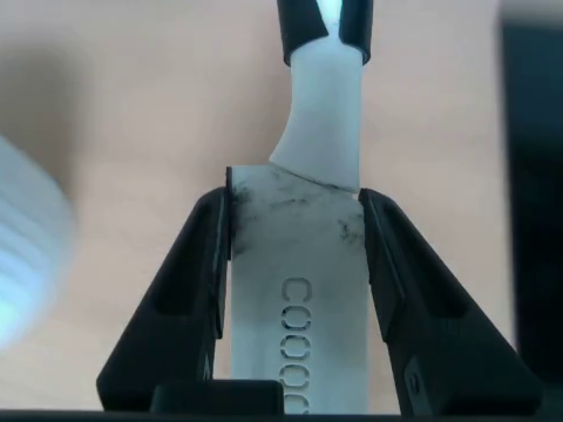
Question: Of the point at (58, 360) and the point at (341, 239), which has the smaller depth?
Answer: point at (341, 239)

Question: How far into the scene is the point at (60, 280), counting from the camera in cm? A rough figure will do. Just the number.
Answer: 30

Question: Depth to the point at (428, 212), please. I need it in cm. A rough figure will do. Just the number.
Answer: 34

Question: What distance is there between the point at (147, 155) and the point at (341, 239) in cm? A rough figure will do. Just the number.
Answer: 29

